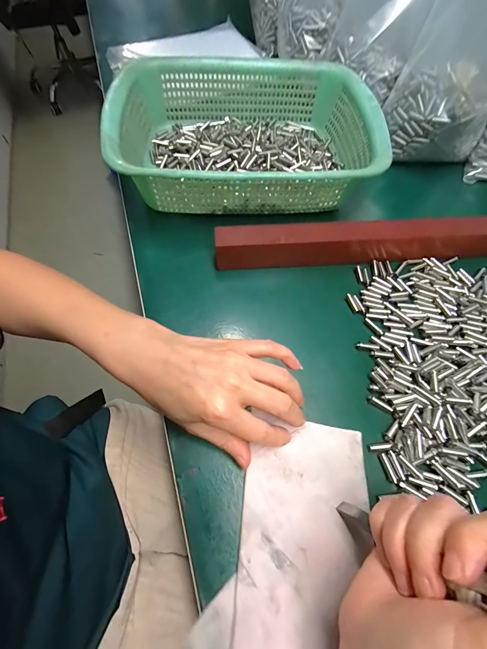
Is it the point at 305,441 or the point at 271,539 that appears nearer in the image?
the point at 271,539

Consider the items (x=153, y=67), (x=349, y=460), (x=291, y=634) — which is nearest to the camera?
(x=291, y=634)

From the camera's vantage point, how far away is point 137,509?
336mm

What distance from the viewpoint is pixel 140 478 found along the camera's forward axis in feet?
1.129

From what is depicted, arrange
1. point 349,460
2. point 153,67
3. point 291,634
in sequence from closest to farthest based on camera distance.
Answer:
point 291,634, point 349,460, point 153,67

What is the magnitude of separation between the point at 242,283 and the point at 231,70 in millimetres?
305

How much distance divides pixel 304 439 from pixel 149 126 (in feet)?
1.419

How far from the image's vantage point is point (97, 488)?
304 millimetres

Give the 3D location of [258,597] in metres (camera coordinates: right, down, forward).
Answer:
(0.009, 0.175, 0.180)

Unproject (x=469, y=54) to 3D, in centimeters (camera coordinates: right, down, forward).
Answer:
(27.8, -33.1, 34.6)

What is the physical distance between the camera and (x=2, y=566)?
179 millimetres

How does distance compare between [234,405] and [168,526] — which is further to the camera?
[168,526]

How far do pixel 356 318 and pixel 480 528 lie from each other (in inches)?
7.31

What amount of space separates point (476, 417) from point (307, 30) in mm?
571

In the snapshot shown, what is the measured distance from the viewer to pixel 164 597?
34.0 cm

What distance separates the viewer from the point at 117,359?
7.96 inches

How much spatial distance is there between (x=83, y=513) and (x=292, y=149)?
0.462 metres

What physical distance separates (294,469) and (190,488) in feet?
0.262

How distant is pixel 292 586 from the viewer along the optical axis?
18.4 centimetres

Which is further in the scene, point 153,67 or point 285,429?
point 153,67

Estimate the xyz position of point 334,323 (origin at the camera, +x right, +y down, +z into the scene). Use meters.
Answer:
(0.092, -0.001, 0.284)

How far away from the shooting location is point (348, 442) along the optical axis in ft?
0.739

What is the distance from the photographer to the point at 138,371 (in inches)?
7.79
